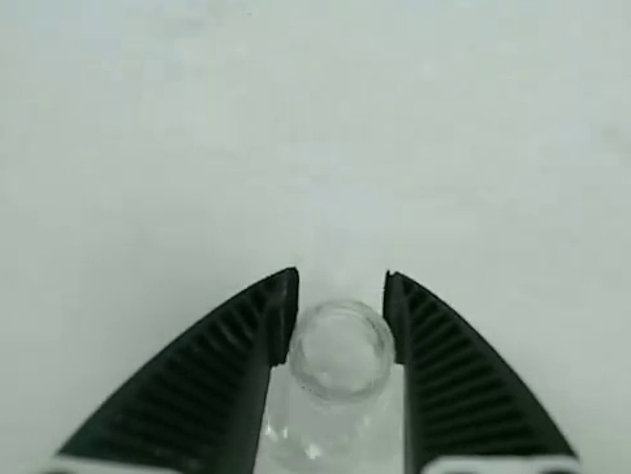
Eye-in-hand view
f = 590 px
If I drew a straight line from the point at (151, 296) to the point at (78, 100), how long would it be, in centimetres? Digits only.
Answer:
8.0
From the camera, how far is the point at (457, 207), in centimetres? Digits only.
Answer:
19.9
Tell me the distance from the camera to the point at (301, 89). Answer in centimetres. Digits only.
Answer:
20.5
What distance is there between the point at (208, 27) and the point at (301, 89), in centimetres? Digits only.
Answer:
4.0
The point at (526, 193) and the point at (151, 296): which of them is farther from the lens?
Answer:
point at (151, 296)
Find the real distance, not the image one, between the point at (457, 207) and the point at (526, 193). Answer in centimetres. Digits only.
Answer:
2.3
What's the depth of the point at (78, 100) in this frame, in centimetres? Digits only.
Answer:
22.8
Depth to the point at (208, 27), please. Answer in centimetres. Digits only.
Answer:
20.9
